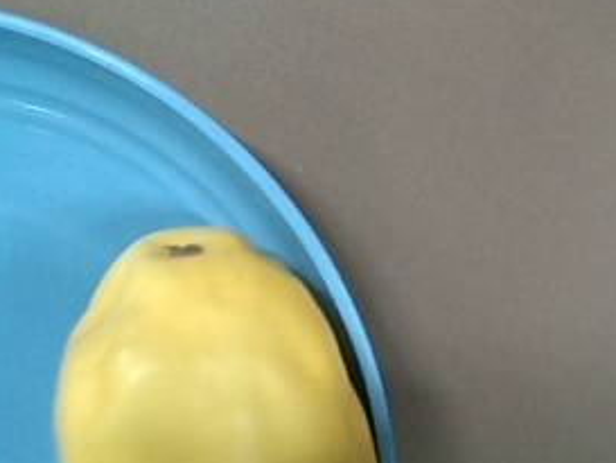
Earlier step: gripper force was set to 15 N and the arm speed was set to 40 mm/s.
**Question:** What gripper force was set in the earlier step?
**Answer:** The gripper force was set to 15 N.

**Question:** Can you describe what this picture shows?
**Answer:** A lumpy, rounded yellow object with a small dark mark near its top rests in a round blue dish on a plain brownish-grey surface.

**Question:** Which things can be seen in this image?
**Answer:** A yellow fruit-like object, a round blue dish and a brownish-grey surface are in view.

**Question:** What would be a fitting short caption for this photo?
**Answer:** Yellow object on a blue dish

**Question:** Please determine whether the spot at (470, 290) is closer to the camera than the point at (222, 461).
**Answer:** no

